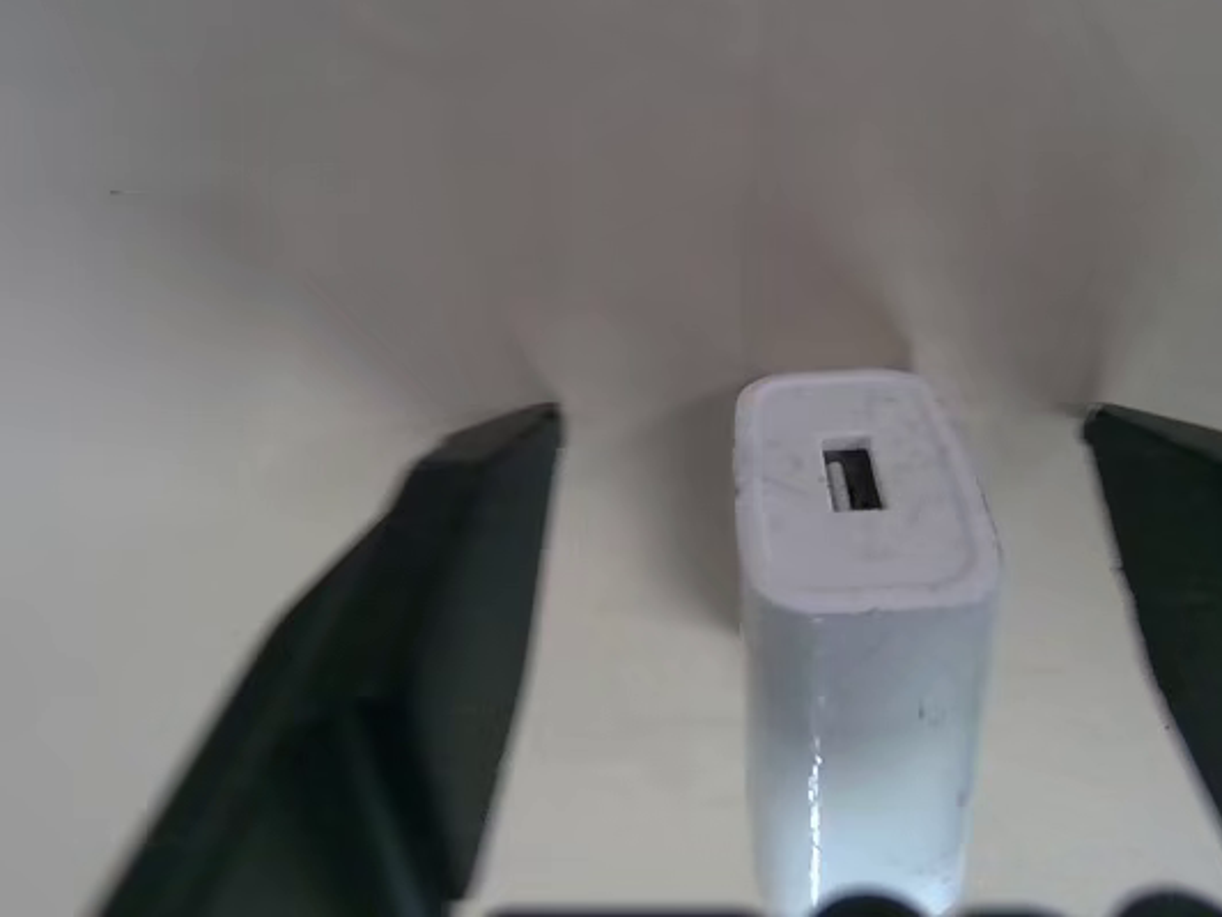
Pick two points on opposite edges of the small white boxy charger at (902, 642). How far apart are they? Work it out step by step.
True size: about 2.1 cm
Edges: (744, 649), (990, 639)
Size in the image = sqrt((990 - 744)^2 + (649 - 639)^2) = 246 px
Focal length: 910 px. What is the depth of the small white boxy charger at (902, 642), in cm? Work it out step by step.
Distance = focal length * true size / size in the image = 910 * 2.1 / 246 = 7.8 cm
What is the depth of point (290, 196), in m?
0.09
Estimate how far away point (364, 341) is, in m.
0.10
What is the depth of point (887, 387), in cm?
9.3
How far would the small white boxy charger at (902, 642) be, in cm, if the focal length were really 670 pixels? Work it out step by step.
Distance = focal length * true size / size in the image = 670 * 2.1 / 246 = 5.7 cm
